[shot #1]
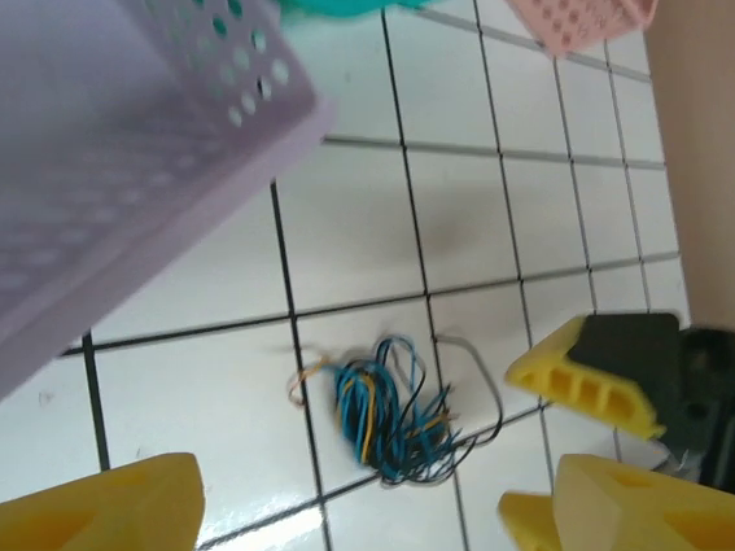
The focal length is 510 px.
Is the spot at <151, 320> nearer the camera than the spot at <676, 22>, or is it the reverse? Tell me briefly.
The spot at <151, 320> is the nearer one.
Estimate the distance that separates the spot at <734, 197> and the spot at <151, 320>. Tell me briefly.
Looks like 62.5 centimeters.
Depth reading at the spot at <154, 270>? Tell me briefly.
It's 15.8 centimeters away.
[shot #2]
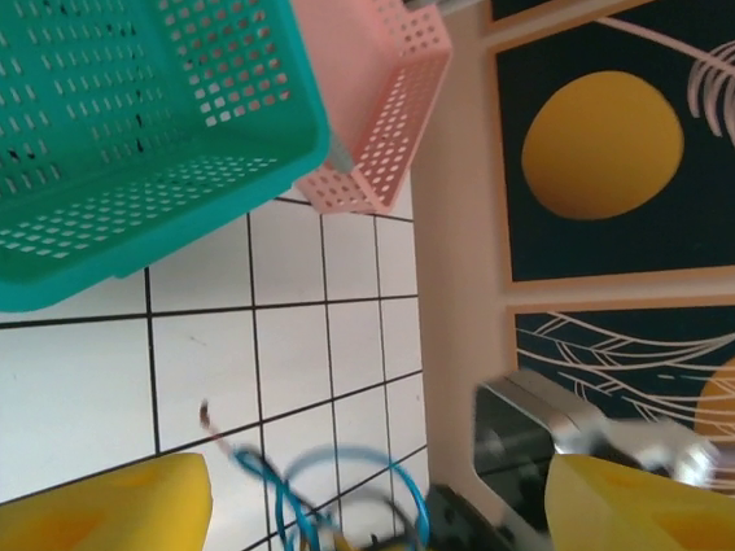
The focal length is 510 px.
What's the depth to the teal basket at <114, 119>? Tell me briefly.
Roughly 35.2 centimeters from the viewpoint.
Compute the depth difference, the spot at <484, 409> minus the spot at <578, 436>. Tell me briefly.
Approximately 2.7 centimeters.
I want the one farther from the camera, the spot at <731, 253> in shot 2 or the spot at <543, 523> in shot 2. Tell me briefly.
The spot at <731, 253> in shot 2, I'd say.
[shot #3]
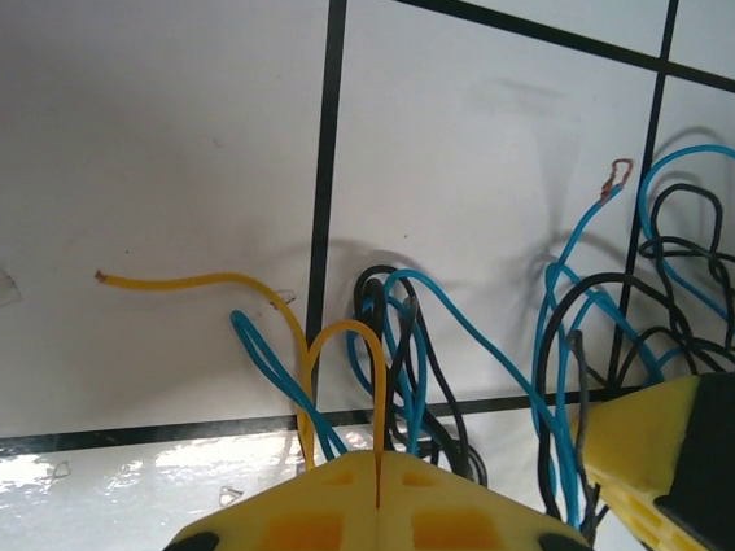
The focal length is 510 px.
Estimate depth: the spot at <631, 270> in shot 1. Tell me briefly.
Its depth is about 50.3 centimeters.
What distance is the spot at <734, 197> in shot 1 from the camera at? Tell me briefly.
Approximately 57.4 centimeters.
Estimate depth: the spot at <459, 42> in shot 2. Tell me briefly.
Roughly 71.8 centimeters.
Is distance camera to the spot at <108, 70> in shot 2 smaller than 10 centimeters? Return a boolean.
false
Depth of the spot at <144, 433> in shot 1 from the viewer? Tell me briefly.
22.7 centimeters or so.
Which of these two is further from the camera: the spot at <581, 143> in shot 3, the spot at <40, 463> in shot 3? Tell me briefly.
The spot at <581, 143> in shot 3 is the farther one.
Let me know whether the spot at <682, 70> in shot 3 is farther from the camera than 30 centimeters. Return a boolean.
false
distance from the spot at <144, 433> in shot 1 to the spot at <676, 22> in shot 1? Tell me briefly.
70.3 centimeters
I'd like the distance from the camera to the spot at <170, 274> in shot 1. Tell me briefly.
I'd estimate 24.3 centimeters.
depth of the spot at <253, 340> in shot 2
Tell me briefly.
Roughly 44.2 centimeters from the viewpoint.
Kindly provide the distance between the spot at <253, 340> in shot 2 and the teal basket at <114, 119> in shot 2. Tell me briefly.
Roughly 20.0 centimeters in a straight line.
